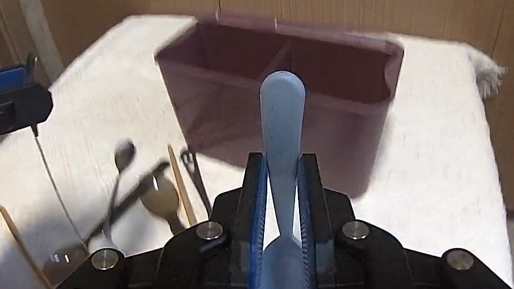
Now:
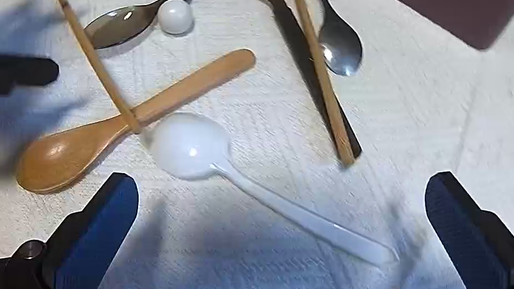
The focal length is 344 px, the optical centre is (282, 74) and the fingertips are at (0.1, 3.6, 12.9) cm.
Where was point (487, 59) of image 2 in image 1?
[362, 207]
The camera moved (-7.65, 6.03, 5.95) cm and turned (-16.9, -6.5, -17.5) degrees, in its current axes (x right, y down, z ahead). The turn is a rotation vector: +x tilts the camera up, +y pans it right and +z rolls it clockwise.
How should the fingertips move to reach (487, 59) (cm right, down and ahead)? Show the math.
In image 1: (362, 207)
Lens distortion: too large to triangulate
Estimated depth ≈ 21.7 cm
Right of the camera ≈ 14.9 cm
Down from the camera ≈ -1.1 cm
Offset = (right, down, depth) - fingertips = (14.9, -1.1, 21.7) - (0.1, 3.6, 12.9) = (14.8, -4.7, 8.8) cm
Between the fingers? no
